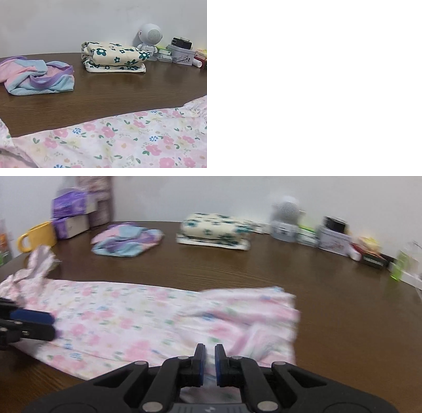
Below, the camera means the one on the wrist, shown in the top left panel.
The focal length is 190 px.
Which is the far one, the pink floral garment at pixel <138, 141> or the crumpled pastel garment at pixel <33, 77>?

the crumpled pastel garment

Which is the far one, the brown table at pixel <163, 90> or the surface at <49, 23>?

the surface at <49, 23>

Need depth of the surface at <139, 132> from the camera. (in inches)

approx. 8.7 inches

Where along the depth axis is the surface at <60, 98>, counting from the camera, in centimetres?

approx. 31.3 centimetres

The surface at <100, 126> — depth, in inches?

approx. 8.7 inches

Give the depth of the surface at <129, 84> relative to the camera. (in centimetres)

approx. 40.4 centimetres

